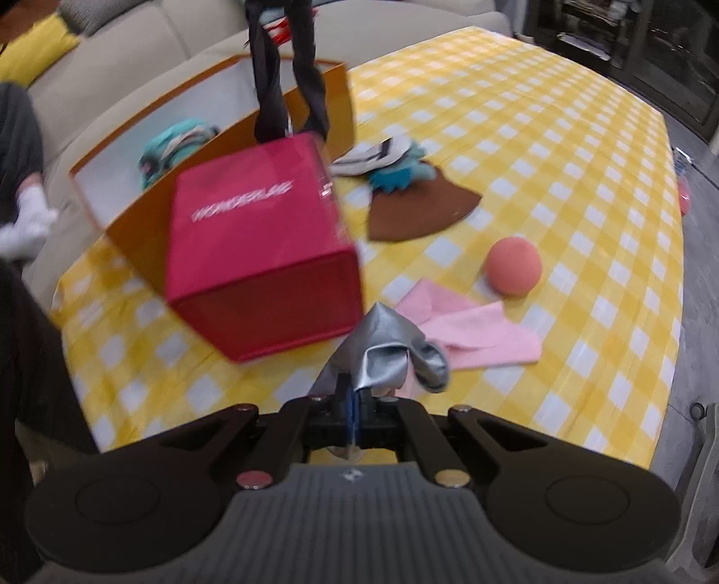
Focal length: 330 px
Prompt: How far does the point at (252, 240) sit from the point at (438, 26), in centimeters? Number only.
Response: 95.3

Prompt: Tell which is farther away: the point at (130, 160) or the point at (127, 215).
Response: point at (130, 160)

Prompt: The point at (302, 287): less than 9 cm from camera? Answer yes or no.
Response: no

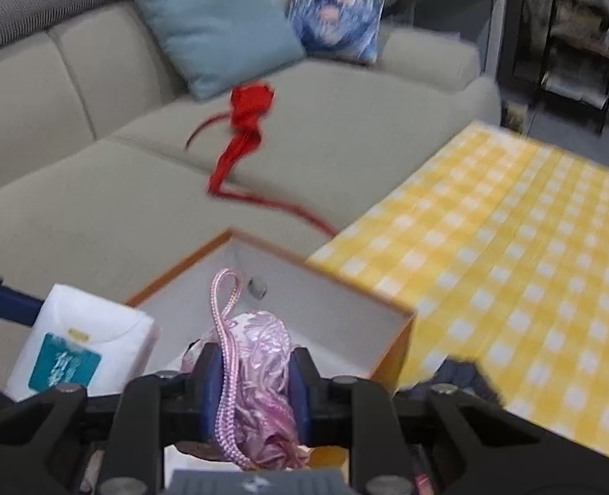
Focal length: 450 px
Prompt: How far does the point at (318, 13) sit from the point at (552, 199), in centimeters? Number only.
Response: 91.8

Prompt: Tell which is farther away: the point at (356, 69) or the point at (552, 199).
Response: point at (356, 69)

Prompt: The point at (3, 252): less than 40 cm from camera? Answer yes or no.
Response: no

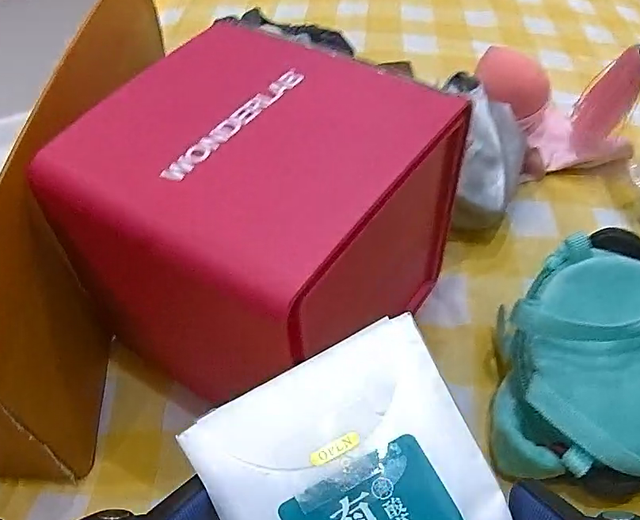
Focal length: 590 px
Prompt: How far does the point at (25, 233) sit from the point at (329, 134), in centimeters? Number only.
Response: 11.7

Prompt: Tell which is farther away: the point at (9, 418) or the point at (137, 353).
Response: point at (137, 353)

Prompt: The point at (353, 370): less than 26 cm from camera? Answer yes or no.
Response: yes

